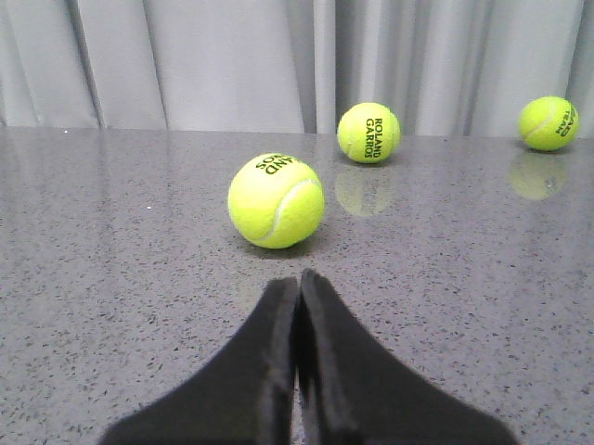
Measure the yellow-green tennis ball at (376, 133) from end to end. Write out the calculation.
Physical size: about 6.9 cm
Opposite edges: (337, 133), (399, 133)
Apparent size = 399 - 337 = 62 px
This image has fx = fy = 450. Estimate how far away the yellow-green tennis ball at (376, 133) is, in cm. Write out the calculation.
Distance = focal length * physical size / apparent size = 450 * 6.9 / 62 = 50.1 cm
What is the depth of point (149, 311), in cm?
26.4
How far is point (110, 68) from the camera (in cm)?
63.7
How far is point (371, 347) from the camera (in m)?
0.08
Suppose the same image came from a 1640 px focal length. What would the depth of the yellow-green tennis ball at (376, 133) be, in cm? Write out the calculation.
Distance = focal length * physical size / apparent size = 1640 * 6.9 / 62 = 182.5 cm
